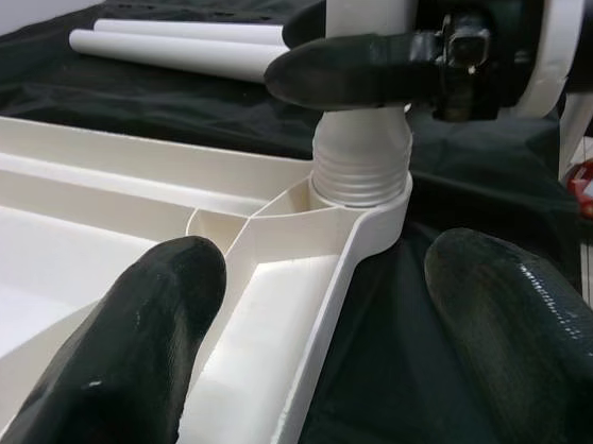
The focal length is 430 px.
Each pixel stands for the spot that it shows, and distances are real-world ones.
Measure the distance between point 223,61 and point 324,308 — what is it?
0.910 feet

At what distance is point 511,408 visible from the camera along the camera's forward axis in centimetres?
6.8

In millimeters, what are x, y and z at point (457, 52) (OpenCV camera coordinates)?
(52, -55, 139)

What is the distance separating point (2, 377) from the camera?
0.147 metres

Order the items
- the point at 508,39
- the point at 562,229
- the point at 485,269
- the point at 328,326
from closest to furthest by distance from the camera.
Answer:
the point at 485,269 → the point at 508,39 → the point at 328,326 → the point at 562,229

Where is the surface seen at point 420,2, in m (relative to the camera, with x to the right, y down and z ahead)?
(0.048, -0.085, 0.167)

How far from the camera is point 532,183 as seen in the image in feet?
0.880

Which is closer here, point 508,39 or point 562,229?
point 508,39

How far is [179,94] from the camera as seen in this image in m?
0.362

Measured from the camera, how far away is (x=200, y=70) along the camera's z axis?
0.386 meters

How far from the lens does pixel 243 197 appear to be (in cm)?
25.9

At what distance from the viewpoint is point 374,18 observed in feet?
0.528

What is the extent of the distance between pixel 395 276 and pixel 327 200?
0.053m

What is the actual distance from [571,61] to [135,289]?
14.0cm

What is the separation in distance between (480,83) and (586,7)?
33 mm

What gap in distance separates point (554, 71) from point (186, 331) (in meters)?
0.133

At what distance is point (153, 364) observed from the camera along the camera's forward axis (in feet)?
0.200

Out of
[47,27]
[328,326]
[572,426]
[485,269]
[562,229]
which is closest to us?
[572,426]

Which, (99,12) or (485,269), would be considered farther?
(99,12)

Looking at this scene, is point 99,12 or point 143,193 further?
point 99,12

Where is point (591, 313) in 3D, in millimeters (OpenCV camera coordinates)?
(43, 13, 63)

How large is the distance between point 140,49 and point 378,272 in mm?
323

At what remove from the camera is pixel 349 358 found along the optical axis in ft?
0.624
